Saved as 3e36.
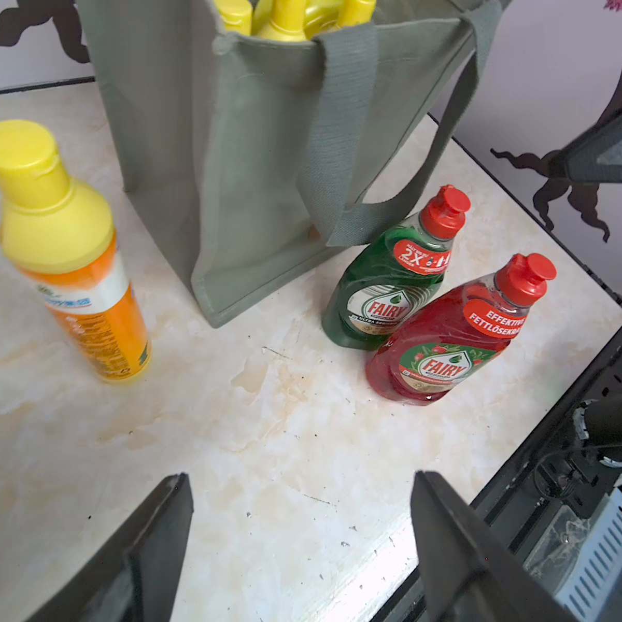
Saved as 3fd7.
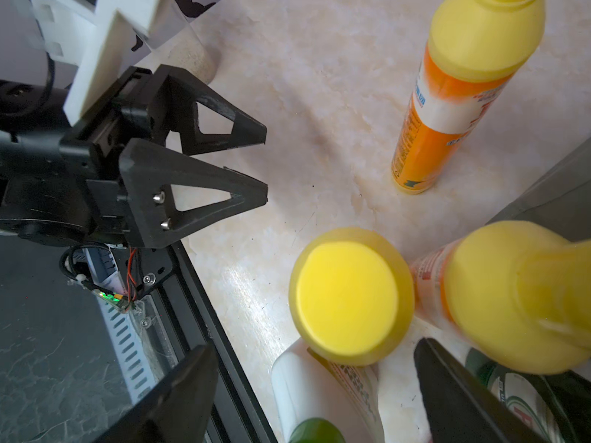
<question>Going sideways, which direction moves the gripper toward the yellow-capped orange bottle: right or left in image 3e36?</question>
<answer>left</answer>
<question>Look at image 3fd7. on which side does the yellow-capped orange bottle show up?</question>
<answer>right</answer>
